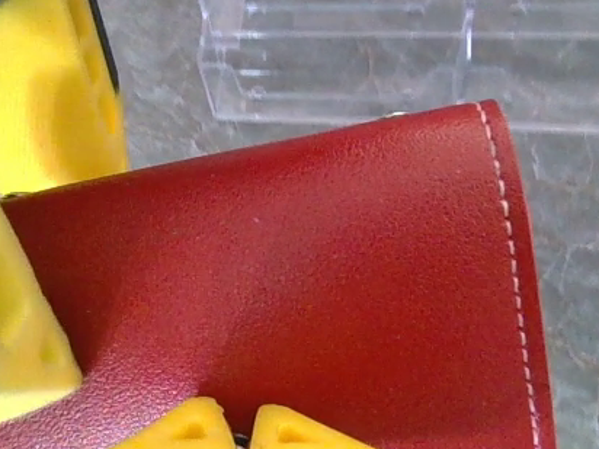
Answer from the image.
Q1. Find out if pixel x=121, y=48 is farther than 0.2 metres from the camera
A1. Yes

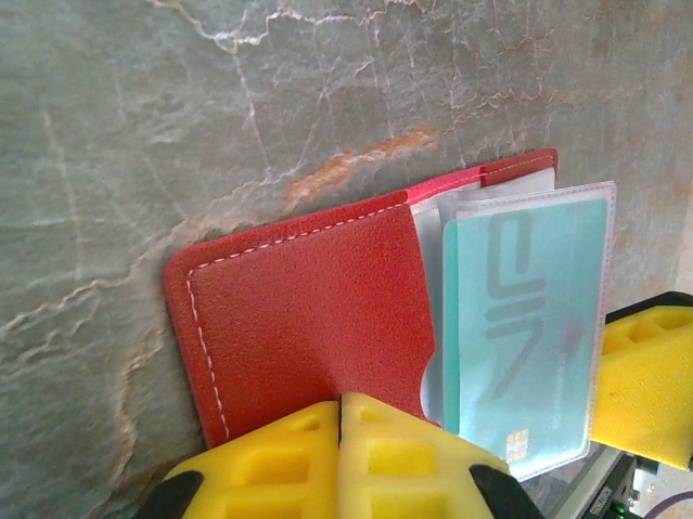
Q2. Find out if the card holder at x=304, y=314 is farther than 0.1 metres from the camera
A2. No

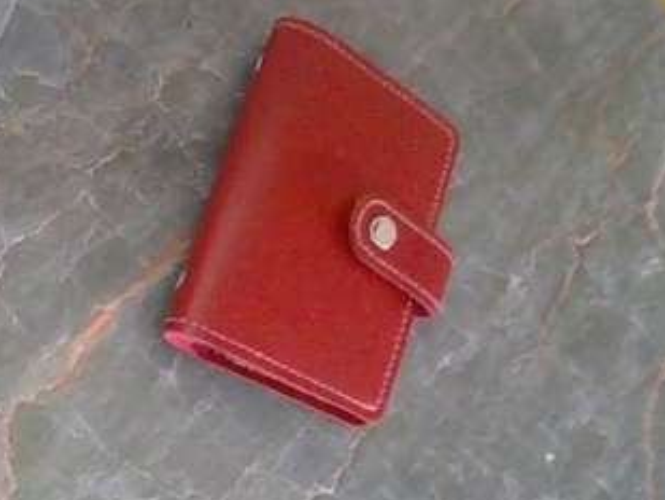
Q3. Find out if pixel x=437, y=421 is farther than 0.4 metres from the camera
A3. No

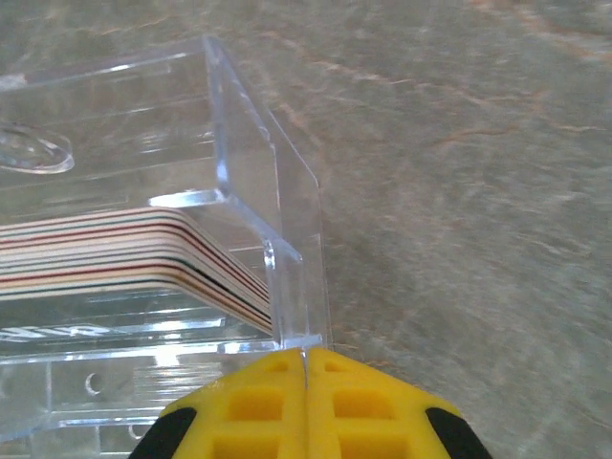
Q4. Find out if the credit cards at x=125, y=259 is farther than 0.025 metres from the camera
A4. Yes

